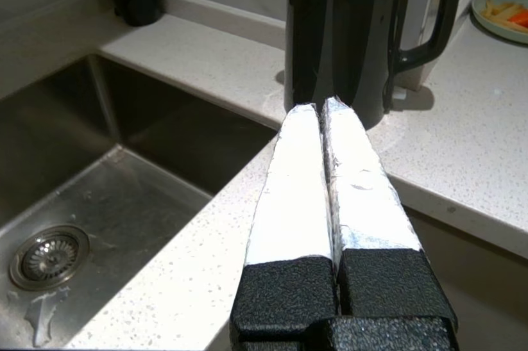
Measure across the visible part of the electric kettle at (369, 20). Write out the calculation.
Real size: about 19.2 cm
Endpoints: (285, 25), (455, 15)
Size in pixels = sqrt((455 - 285)^2 + (25 - 15)^2) = 170 px
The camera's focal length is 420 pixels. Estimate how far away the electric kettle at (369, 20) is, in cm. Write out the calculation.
Distance = focal length * real size / size in pixels = 420 * 19.2 / 170 = 47.4 cm
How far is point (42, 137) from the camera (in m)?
0.690
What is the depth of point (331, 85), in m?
0.491
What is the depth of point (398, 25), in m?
0.472
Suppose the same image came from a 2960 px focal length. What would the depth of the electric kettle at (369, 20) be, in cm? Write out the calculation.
Distance = focal length * real size / size in pixels = 2960 * 19.2 / 170 = 334.3 cm
